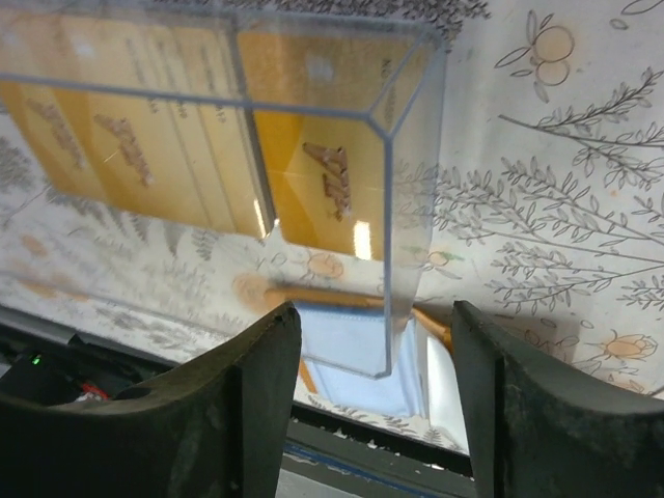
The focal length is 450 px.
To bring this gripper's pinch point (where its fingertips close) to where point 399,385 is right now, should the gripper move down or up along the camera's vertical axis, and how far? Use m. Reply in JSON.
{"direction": "down", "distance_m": 0.058}

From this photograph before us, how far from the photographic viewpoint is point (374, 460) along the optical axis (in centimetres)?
36.2

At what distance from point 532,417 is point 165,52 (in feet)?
0.556

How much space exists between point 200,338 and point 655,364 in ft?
0.892

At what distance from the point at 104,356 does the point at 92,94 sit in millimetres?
299

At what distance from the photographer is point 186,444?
65mm

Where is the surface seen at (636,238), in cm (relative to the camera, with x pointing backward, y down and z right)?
(-14.5, -0.4, 10.6)

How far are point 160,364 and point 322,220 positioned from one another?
0.270 metres

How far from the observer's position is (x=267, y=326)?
0.392 ft

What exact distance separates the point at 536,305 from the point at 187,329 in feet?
0.771

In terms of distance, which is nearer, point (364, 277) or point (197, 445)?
point (197, 445)

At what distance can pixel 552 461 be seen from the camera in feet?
0.199

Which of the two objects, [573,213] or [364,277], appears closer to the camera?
[573,213]

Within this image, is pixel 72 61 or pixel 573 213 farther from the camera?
pixel 72 61

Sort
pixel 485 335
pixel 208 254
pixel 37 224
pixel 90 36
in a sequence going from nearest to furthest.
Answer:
1. pixel 485 335
2. pixel 90 36
3. pixel 208 254
4. pixel 37 224

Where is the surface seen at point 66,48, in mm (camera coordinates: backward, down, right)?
(-187, -79, -104)

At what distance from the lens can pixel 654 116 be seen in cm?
11.9

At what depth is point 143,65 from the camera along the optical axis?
0.179 m

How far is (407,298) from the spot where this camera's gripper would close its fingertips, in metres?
0.058

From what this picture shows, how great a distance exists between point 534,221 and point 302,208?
0.088 m

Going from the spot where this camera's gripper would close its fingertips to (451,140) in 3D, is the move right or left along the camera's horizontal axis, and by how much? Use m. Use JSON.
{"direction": "right", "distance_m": 0.026}

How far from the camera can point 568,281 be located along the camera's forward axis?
169mm

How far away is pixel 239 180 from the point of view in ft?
0.600

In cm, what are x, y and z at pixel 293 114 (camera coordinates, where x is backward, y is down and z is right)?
(-15.1, -4.4, -1.2)

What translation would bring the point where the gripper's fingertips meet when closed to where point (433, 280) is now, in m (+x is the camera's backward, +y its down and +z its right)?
(-0.049, -0.006, 0.031)

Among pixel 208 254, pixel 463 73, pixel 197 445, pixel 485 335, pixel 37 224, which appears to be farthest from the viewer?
pixel 37 224

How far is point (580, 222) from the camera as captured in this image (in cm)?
15.0
